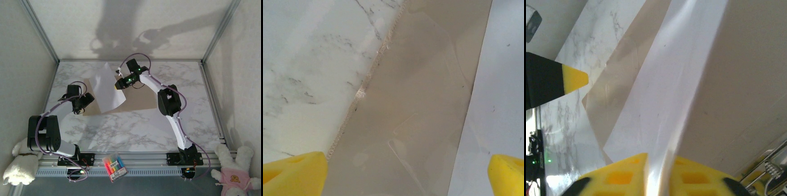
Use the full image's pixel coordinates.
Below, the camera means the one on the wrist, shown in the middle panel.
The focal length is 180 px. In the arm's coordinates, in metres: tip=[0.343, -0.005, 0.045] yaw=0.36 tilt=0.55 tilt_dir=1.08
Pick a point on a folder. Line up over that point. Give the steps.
Folder: pixel (415, 113)
Where the gripper would land: (388, 141)
Gap right in the image ≈ 0.021 m
Gap up in the image ≈ 0.019 m
Image right, in the arm's axes = (cos(yaw), sin(yaw)) = (cos(0.36), sin(0.36)) = (0.936, 0.352)
Image up, in the arm's axes = (-sin(yaw), cos(yaw)) = (-0.352, 0.936)
Move = gap right × image right + gap up × image up = 0.021 × (0.936, 0.352) + 0.019 × (-0.352, 0.936) = (0.013, 0.025) m
Goal = tip + move = (0.343, -0.005) + (0.013, 0.025) = (0.356, 0.020) m
Distance to move = √(0.013² + 0.025²) = 0.028 m
Lined up before moving (within 0.02 m)? 0.028 ≥ 0.02, so no
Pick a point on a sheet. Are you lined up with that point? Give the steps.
Sheet: pixel (518, 89)
Where the gripper would land: (388, 141)
Gap right in the image ≈ 0.132 m
Gap up in the image ≈ 0.035 m
Image right, in the arm's axes = (cos(yaw), sin(yaw)) = (cos(0.36), sin(0.36)) = (0.936, 0.352)
Image up, in the arm's axes = (-sin(yaw), cos(yaw)) = (-0.352, 0.936)
Move = gap right × image right + gap up × image up = 0.132 × (0.936, 0.352) + 0.035 × (-0.352, 0.936) = (0.111, 0.079) m
Goal = tip + move = (0.343, -0.005) + (0.111, 0.079) = (0.454, 0.074) m
Distance to move = √(0.111² + 0.079²) = 0.136 m
Lined up (within 0.02 m)? 0.136 ≥ 0.02, so no
